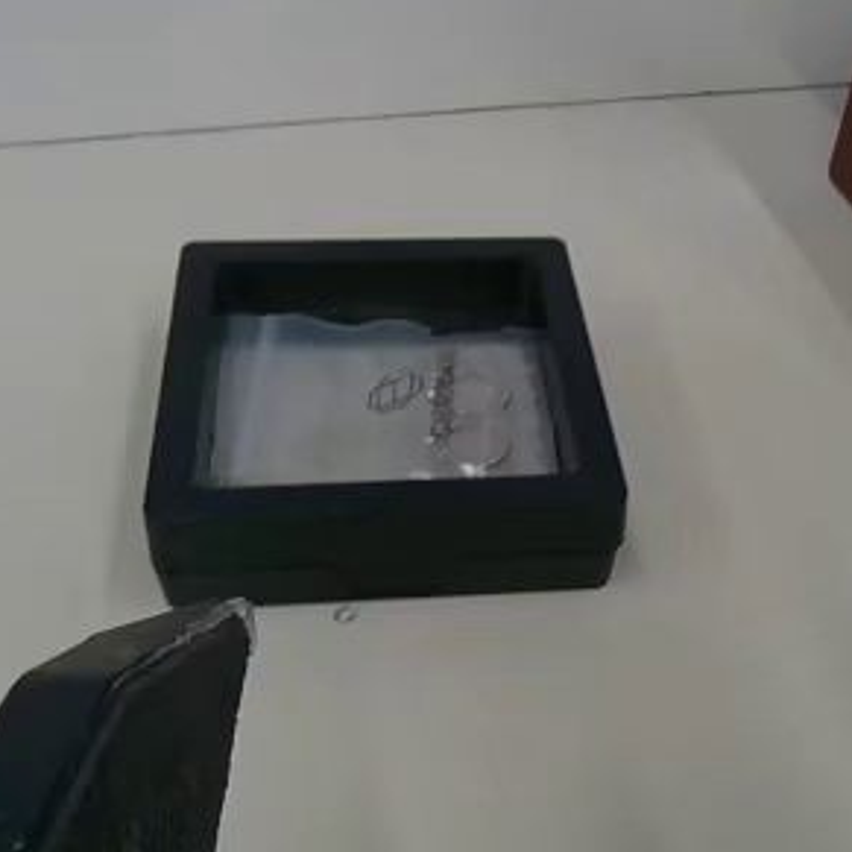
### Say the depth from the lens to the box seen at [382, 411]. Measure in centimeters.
It's about 19.5 cm away.

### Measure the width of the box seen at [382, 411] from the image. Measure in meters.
Probably around 0.069 m.

